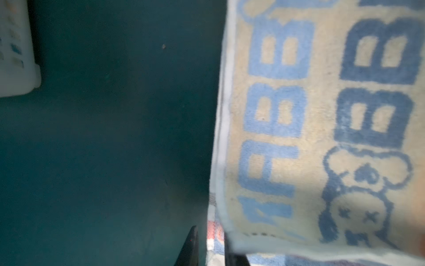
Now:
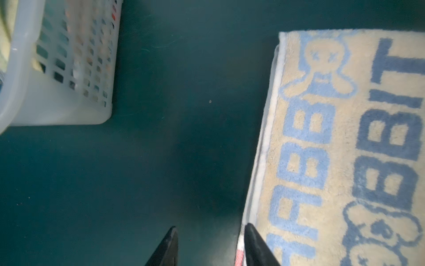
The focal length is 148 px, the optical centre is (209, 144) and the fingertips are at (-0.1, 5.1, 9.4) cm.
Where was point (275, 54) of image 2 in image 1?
out of view
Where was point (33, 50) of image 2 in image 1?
out of view
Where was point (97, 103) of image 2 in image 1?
[5, 62]
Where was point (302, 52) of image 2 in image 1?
out of view
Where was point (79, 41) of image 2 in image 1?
out of view
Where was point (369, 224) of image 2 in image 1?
[353, 171]
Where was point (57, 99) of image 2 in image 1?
out of view
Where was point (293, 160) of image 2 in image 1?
[263, 106]
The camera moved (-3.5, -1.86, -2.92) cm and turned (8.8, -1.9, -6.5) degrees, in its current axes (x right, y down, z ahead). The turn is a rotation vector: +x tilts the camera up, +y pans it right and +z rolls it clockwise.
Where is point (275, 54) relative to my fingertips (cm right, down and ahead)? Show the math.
Match in image 1: out of view, so can't triangulate
Depth by eye ≈ 15.6 cm
Right of the camera ≈ 7.0 cm
Down from the camera ≈ -9.0 cm
From the fingertips = (right, down, depth) - fingertips = (7.0, -9.0, 15.6) - (-0.1, 5.1, 9.4) = (7.1, -14.1, 6.2) cm
If I closed now, would that point be between the fingertips? no
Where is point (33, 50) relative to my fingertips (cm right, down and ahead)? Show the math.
Match in image 1: out of view, so can't triangulate
Depth by eye ≈ 10.1 cm
Right of the camera ≈ -11.9 cm
Down from the camera ≈ -6.0 cm
From the fingertips = (right, down, depth) - fingertips = (-11.9, -6.0, 10.1) - (-0.1, 5.1, 9.4) = (-11.8, -11.1, 0.7) cm
If I closed now, would that point be between the fingertips? no
